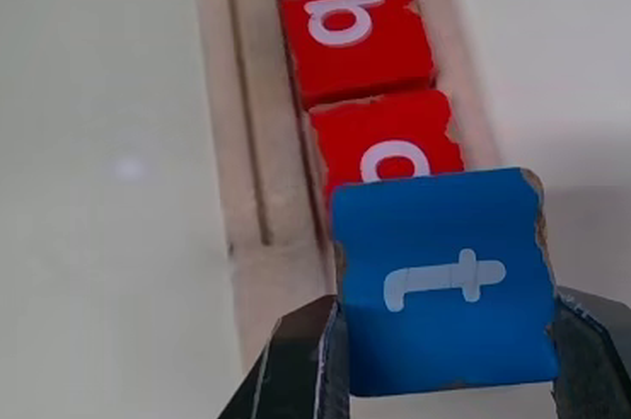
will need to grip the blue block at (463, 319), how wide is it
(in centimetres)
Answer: 3.0 centimetres
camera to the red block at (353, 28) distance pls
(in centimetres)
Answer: 14.9 centimetres
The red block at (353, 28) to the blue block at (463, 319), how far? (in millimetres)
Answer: 83 millimetres
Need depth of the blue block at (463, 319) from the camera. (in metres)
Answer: 0.095 metres
